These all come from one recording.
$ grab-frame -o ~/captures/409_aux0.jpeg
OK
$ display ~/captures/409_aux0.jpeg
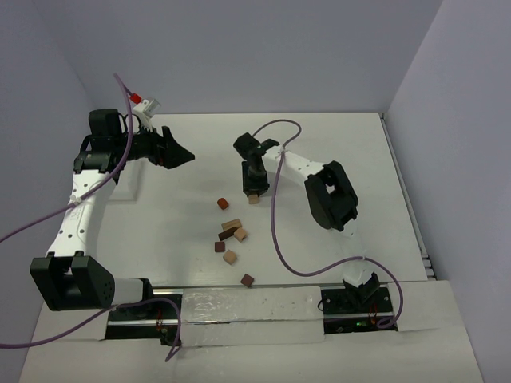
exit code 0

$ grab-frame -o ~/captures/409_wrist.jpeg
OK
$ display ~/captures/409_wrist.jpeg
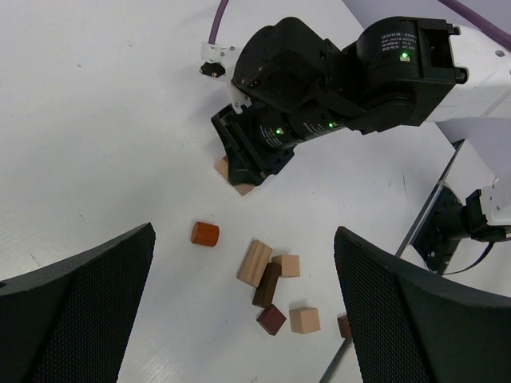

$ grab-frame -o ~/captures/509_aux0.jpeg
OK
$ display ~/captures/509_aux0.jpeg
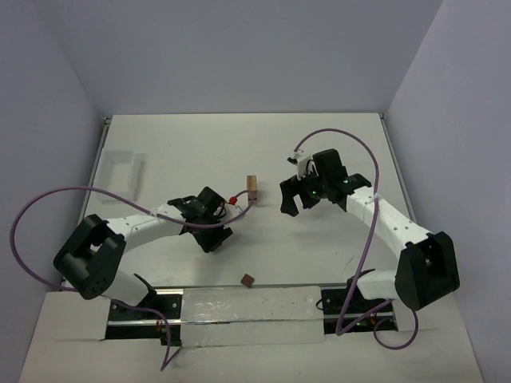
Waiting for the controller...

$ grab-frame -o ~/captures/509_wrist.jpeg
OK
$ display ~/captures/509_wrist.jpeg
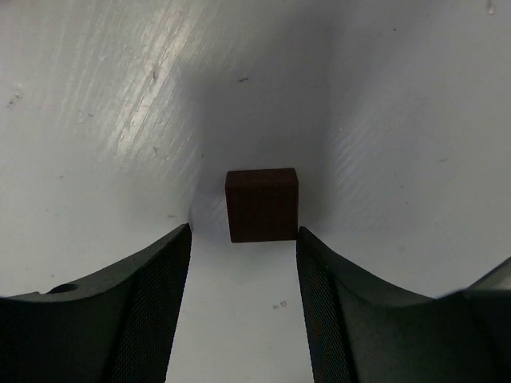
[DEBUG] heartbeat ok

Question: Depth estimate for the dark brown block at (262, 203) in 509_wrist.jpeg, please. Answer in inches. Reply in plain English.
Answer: 5.1in from the camera.

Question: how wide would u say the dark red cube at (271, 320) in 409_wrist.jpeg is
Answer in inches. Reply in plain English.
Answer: Best guess: 1.3in.

